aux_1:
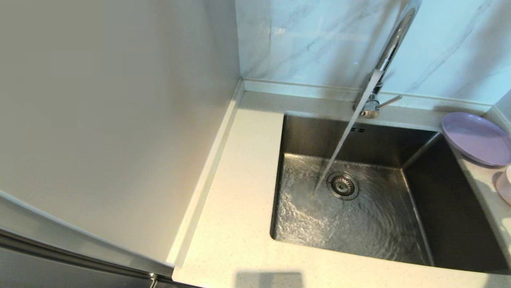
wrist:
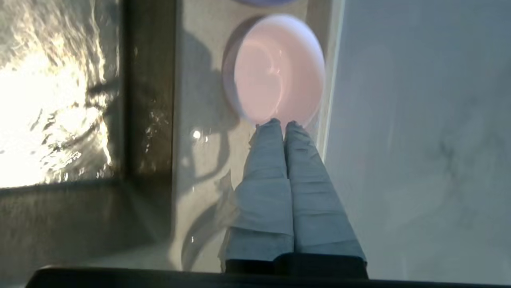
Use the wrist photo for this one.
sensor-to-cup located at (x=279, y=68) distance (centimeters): 32
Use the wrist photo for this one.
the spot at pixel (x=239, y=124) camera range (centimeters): 31
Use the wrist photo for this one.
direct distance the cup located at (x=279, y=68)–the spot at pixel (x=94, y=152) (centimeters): 31
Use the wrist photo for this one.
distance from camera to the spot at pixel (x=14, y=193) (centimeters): 35
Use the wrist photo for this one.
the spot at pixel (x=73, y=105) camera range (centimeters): 38
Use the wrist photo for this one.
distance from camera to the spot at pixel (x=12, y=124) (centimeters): 35
